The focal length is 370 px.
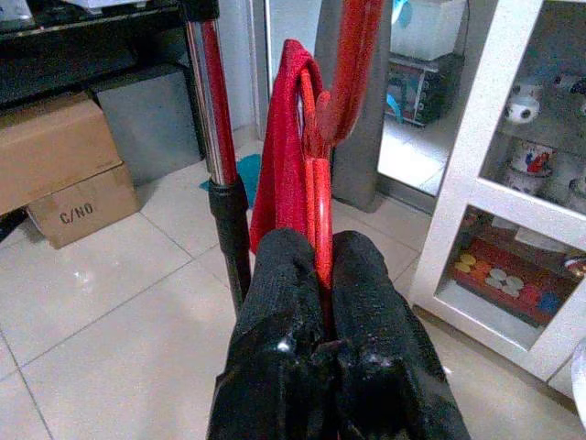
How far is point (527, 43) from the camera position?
0.55 metres

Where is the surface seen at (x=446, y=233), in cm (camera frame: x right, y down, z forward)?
(33.5, 4.0, 81.7)

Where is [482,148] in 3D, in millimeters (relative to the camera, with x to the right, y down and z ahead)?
(344, -120, 674)

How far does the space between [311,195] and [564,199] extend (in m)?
0.78

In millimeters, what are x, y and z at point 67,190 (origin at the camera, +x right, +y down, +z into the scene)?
(-701, -76, 1139)

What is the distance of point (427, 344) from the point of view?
65mm

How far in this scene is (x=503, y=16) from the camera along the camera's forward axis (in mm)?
553

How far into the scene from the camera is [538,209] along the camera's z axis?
66.4cm

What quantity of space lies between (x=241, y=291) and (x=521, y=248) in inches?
25.45

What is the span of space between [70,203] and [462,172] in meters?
1.12

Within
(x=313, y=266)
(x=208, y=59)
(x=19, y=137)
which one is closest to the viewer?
(x=313, y=266)

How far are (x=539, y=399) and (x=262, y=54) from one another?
1372 mm

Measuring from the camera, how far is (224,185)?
30.1cm

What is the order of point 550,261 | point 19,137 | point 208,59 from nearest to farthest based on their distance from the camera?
point 208,59 < point 550,261 < point 19,137

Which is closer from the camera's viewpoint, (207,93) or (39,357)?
(207,93)

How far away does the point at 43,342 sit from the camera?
0.95 meters

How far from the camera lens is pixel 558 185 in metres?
0.70

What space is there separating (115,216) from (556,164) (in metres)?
1.25

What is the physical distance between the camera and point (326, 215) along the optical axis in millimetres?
92

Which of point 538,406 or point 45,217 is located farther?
point 45,217

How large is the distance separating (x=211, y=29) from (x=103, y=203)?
1.16m

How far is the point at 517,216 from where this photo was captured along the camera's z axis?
695 mm

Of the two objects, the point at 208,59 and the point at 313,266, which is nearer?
the point at 313,266
